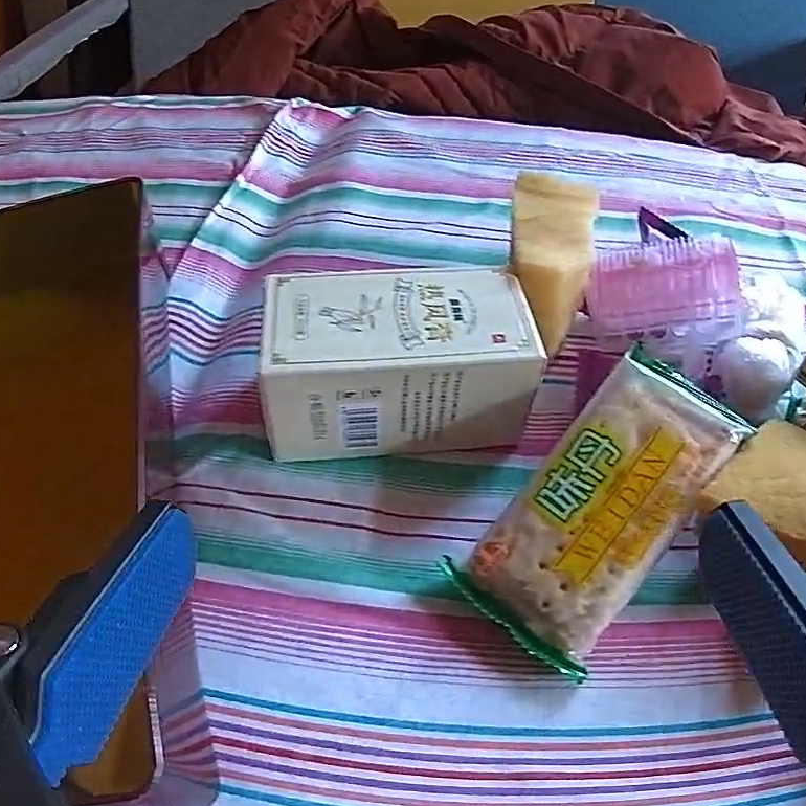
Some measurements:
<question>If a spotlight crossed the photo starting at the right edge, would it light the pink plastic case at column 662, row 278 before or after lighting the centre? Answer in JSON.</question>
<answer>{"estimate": "before"}</answer>
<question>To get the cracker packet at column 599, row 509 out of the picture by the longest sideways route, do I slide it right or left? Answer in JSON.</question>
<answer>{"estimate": "left"}</answer>
